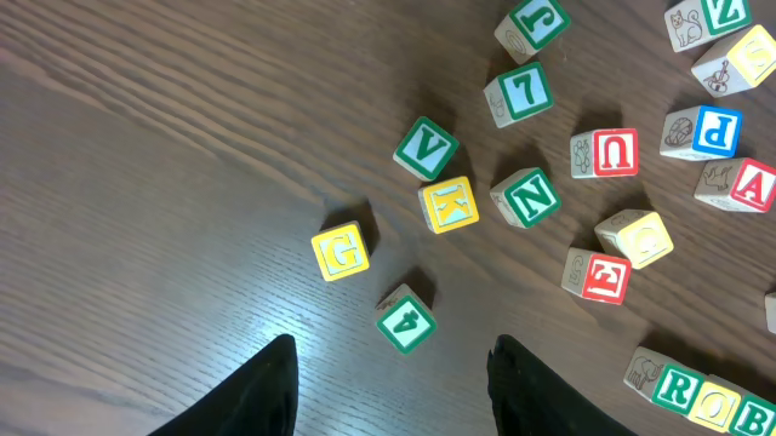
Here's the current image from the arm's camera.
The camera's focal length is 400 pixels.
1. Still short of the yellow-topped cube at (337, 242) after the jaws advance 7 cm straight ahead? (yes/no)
Yes
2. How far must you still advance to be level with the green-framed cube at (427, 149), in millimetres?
That'd be 169 mm.
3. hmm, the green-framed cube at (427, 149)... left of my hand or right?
Easy: right.
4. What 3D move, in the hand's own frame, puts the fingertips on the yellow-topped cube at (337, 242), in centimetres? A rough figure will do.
It's 3 cm left, 5 cm down and 14 cm forward in the gripper's frame.
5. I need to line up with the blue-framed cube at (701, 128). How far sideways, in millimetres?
My estimate is 203 mm right.
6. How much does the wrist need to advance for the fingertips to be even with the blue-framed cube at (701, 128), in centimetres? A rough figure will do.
18 cm forward.
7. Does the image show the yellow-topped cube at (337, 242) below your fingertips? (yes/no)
No.
